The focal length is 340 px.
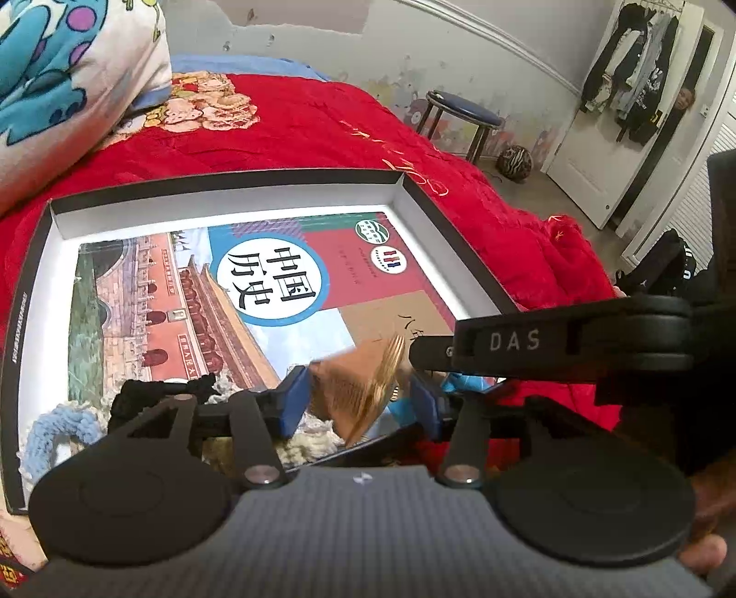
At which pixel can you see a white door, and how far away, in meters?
(590,157), 2.055 meters

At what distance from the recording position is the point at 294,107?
18.44 inches

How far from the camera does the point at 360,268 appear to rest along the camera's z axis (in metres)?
0.261

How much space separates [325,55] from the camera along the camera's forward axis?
3.330 ft

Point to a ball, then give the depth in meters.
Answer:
[514,162], 1.951 meters

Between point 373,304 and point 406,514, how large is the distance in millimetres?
195

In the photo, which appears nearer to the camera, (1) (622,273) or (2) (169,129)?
(2) (169,129)

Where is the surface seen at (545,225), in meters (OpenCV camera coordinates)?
(0.253, -0.094, 0.422)

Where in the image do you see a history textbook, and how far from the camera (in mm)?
(193, 295), 203 mm

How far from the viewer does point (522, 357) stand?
95 mm

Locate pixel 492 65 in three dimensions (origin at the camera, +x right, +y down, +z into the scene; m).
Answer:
(0.686, -1.202, 1.428)

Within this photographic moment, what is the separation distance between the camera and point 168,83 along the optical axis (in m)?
0.393

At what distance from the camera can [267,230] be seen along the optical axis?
0.846 feet

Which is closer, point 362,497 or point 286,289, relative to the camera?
point 362,497

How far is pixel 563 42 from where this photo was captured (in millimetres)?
1501

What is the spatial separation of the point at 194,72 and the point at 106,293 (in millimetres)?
548

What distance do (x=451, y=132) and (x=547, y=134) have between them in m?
1.183

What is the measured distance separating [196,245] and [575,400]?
1.022 feet

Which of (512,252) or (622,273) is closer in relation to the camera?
(512,252)

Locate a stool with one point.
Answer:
[465, 115]

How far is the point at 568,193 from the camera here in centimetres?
230.5
